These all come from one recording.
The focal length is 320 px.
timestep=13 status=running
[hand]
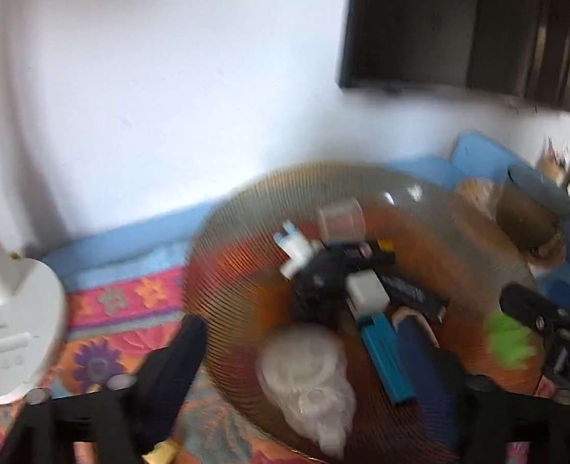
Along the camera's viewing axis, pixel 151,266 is 27.8 centimetres out.
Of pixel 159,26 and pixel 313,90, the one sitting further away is pixel 313,90.
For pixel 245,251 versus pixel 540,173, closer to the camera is pixel 245,251.
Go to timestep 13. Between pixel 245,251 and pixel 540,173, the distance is 40.7 centimetres.
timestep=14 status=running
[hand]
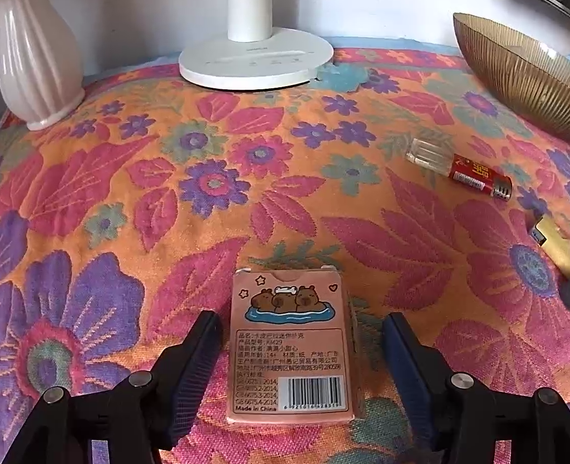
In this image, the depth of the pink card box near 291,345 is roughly 11.2 centimetres.
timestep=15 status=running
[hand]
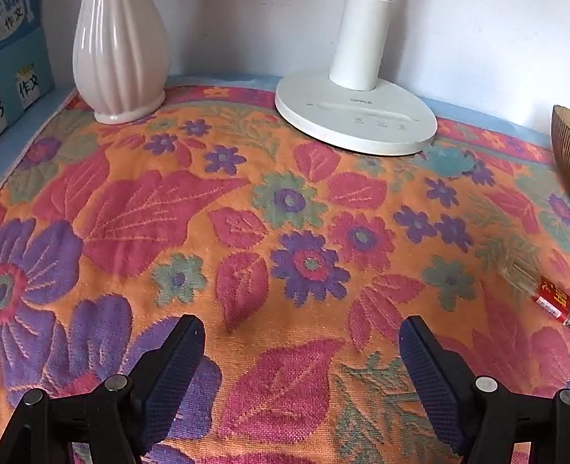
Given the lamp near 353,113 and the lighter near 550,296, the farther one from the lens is the lamp.
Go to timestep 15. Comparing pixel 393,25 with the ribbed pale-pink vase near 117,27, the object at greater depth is pixel 393,25.
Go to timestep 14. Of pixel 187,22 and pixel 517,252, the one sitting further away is pixel 187,22.
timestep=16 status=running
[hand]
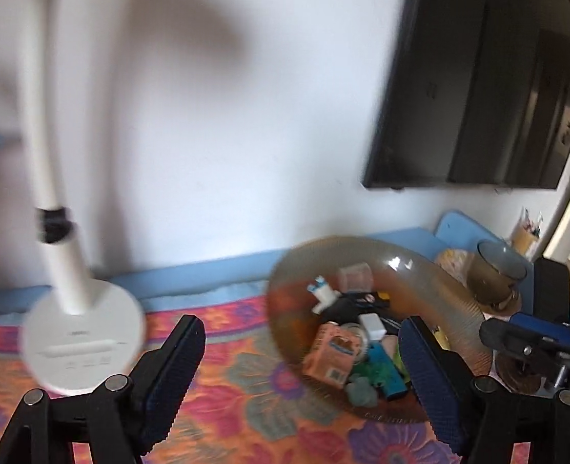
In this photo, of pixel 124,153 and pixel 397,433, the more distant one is pixel 124,153.
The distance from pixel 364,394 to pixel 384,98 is 32.0 centimetres.
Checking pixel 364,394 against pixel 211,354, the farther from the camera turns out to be pixel 211,354.
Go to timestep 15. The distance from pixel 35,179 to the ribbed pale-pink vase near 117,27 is 13.3 centimetres.
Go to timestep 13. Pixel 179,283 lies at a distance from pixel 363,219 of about 17.8 centimetres.
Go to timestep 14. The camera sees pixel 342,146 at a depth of 19.8 centimetres.
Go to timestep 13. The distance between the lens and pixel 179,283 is 26.6 centimetres.
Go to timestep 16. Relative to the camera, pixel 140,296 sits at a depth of 36.6 centimetres.
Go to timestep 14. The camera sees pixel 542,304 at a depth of 12.3 centimetres.
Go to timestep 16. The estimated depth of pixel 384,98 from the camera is 33.2 centimetres.
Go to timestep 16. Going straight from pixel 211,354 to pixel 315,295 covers 14.4 centimetres.
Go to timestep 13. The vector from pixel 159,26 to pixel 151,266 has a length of 22.4 centimetres.
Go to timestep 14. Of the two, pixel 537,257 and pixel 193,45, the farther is pixel 193,45.
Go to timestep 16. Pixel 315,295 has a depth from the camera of 38.1 centimetres.
